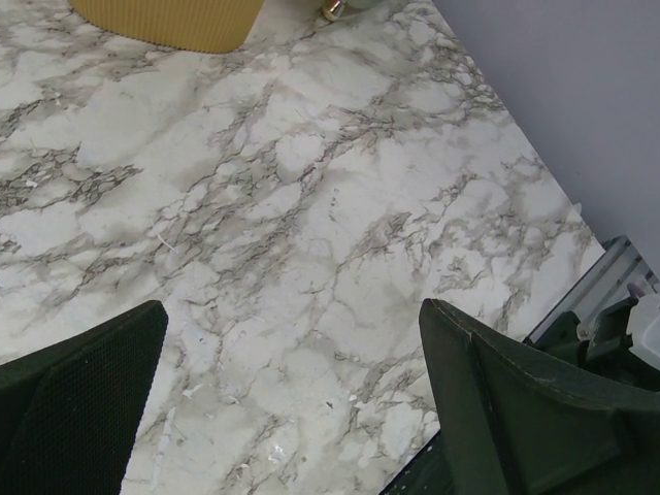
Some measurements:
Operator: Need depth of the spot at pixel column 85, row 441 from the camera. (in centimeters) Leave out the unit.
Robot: 9.3
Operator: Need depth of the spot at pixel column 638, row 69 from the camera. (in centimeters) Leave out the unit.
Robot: 61.3
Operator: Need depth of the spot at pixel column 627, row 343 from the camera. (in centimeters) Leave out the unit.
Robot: 42.6
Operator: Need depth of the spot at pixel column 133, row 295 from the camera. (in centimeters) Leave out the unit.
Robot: 37.7
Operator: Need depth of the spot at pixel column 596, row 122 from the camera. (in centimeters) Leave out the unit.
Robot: 67.8
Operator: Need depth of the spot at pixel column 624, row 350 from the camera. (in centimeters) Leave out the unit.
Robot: 42.5
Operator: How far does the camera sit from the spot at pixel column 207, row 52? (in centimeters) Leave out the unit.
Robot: 49.7
